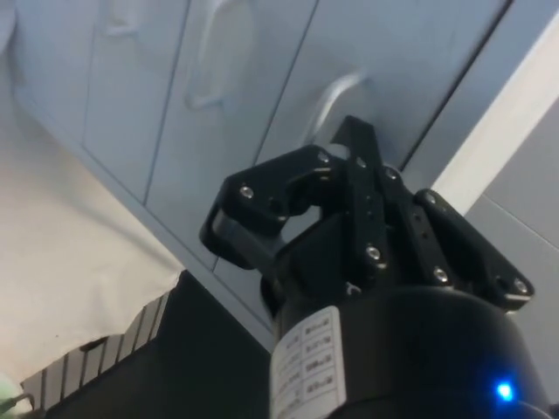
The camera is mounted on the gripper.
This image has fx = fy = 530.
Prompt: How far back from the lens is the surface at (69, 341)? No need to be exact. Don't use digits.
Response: Eighty-five centimetres.

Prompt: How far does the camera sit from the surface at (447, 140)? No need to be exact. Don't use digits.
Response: Twenty-two centimetres.

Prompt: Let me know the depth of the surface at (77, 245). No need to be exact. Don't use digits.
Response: Sixty-nine centimetres.

